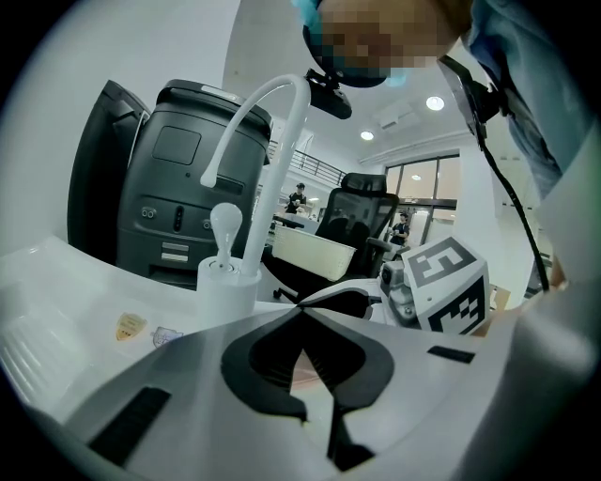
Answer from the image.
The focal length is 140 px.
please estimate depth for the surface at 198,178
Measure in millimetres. Roughly 388 millimetres.
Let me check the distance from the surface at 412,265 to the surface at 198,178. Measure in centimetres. Roughly 57 centimetres.
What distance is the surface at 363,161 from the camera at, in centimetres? Roughly 549 centimetres.
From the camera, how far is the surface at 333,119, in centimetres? Roughly 425 centimetres.
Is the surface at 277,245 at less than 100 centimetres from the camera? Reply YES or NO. YES.
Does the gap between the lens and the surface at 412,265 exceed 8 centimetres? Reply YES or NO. YES.
